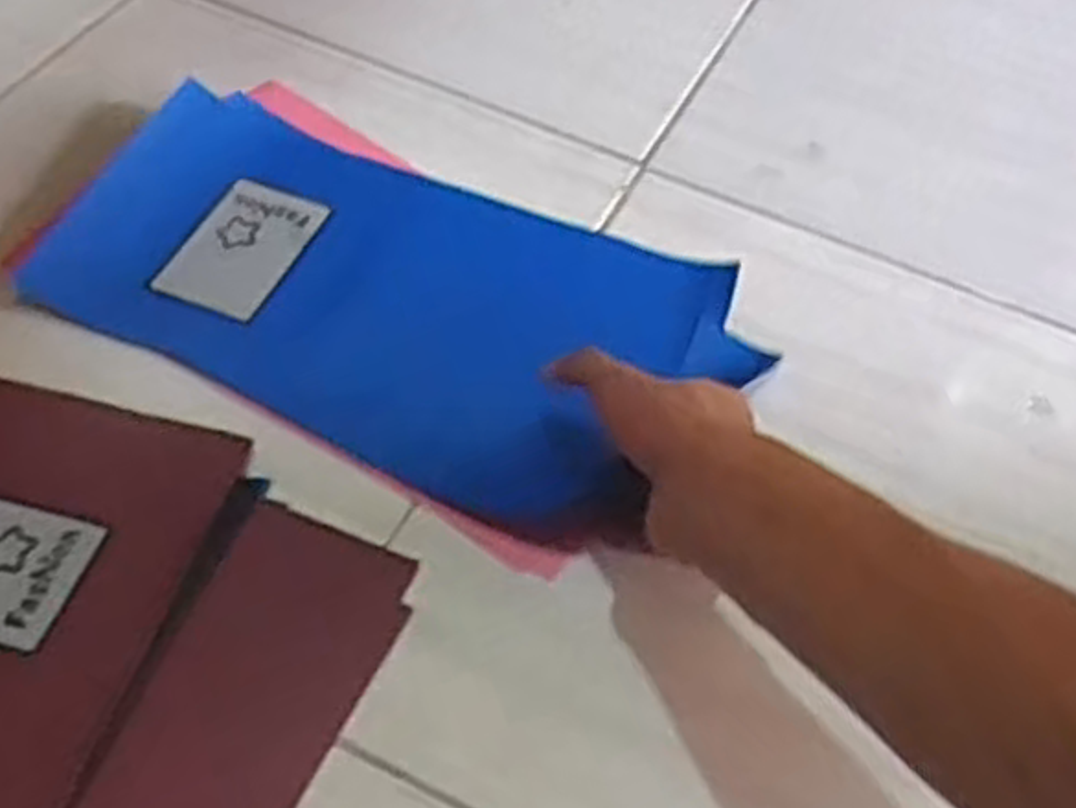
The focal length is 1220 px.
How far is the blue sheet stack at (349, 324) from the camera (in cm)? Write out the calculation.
Opposite edges: (45, 225), (634, 539)
Physical size ≈ 38.9 cm
Size in the image = √((634 - 45)² + (539 - 225)²) = 667 px
Distance from the camera = focal length · physical size / size in the image = 1220 · 38.9 / 667 = 71.2 cm
